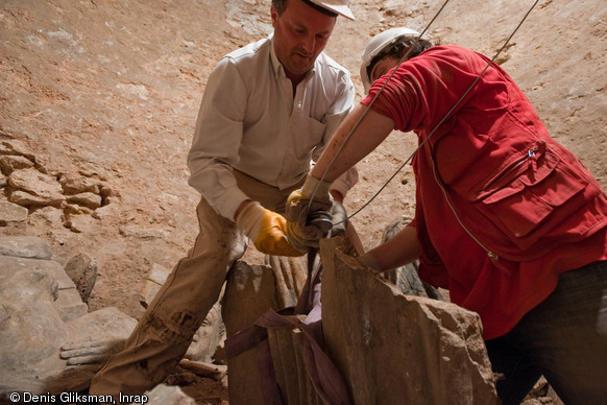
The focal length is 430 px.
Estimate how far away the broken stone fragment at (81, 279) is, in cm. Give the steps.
Opposite edges: (68, 260), (90, 296)
Real size: about 23.6 cm
Size in pixels = sqrt((90 - 68)^2 + (296 - 260)^2) = 42 px
Depth = focal length * real size / size in pixels = 430 * 23.6 / 42 = 241.6 cm
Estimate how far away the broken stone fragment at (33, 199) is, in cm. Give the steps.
Opposite edges: (8, 196), (63, 203)
Real size: about 33.8 cm
Size in pixels = sqrt((63 - 8)^2 + (203 - 196)^2) = 55 px
Depth = focal length * real size / size in pixels = 430 * 33.8 / 55 = 264.3 cm
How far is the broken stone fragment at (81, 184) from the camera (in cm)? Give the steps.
Opposite edges: (60, 184), (97, 183)
Real size: about 24.5 cm
Size in pixels = sqrt((97 - 60)^2 + (184 - 183)^2) = 37 px
Depth = focal length * real size / size in pixels = 430 * 24.5 / 37 = 284.7 cm
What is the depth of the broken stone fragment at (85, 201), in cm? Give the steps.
Opposite edges: (66, 196), (101, 205)
Real size: about 23.9 cm
Size in pixels = sqrt((101 - 66)^2 + (205 - 196)^2) = 36 px
Depth = focal length * real size / size in pixels = 430 * 23.9 / 36 = 285.5 cm
